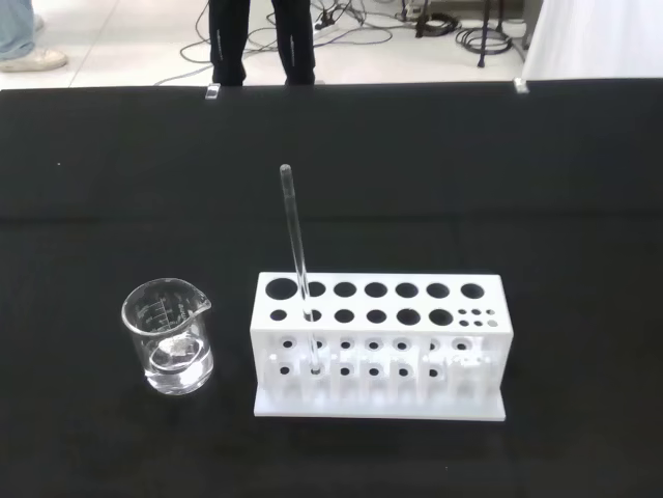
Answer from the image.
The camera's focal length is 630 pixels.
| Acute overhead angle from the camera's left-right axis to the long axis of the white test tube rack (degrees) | 2 |
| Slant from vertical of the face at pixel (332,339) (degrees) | 10 |
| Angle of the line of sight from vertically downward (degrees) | 47 |
